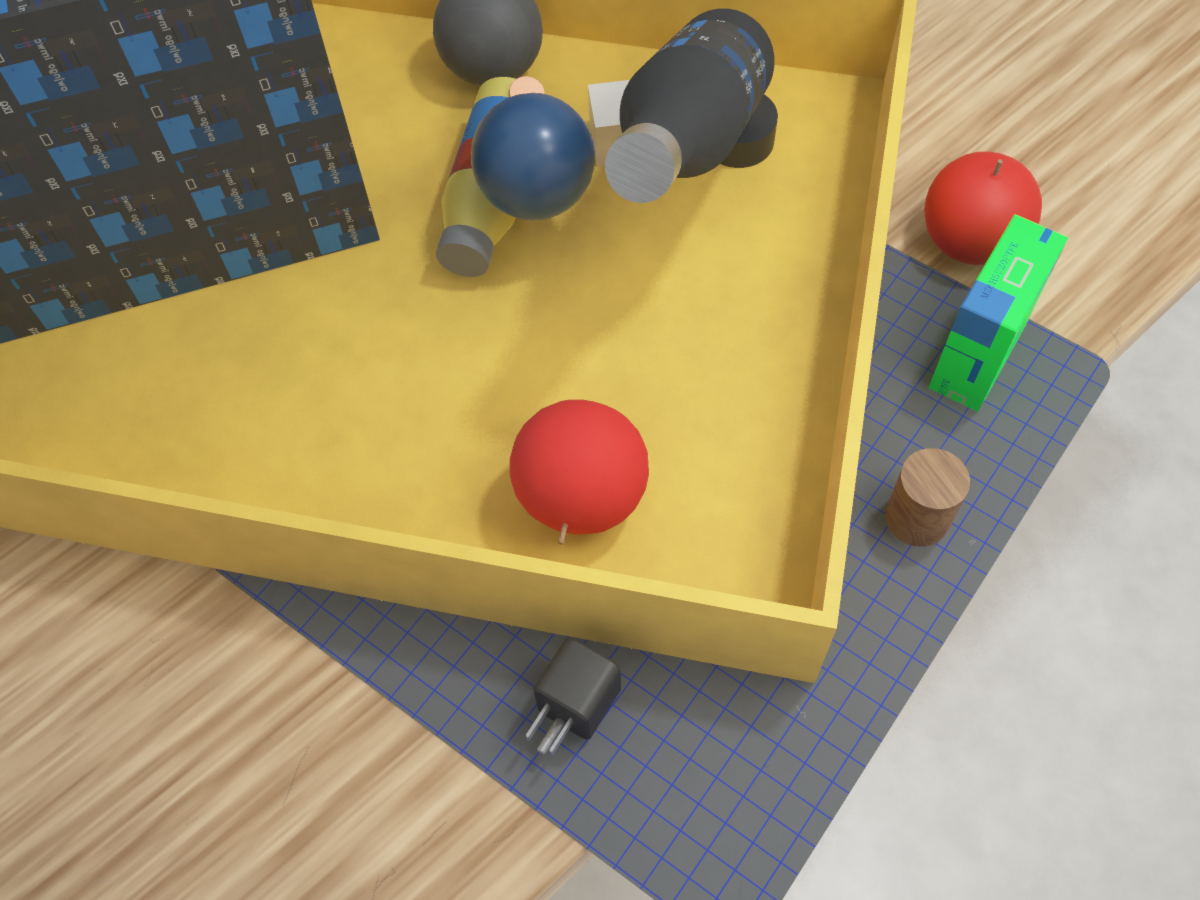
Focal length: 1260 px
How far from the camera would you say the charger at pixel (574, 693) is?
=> 56.5 cm
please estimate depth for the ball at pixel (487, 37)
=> 73.5 cm
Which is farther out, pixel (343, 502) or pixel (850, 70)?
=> pixel (850, 70)
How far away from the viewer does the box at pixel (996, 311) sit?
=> 60.9 cm
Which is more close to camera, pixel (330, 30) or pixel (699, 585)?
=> pixel (699, 585)
